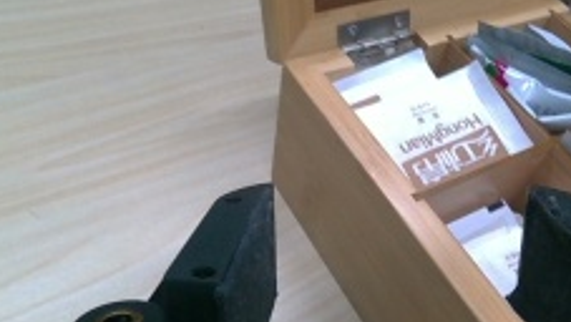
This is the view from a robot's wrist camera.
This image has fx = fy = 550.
Between the spot at pixel 36,26 and the spot at pixel 539,13, the greater distance from the camera belongs to the spot at pixel 36,26.
Comparing the spot at pixel 428,122 with the spot at pixel 31,157, the object at greater depth is the spot at pixel 31,157.
From the camera's viewpoint, the farther of the spot at pixel 28,127 and the spot at pixel 373,285 is the spot at pixel 28,127.
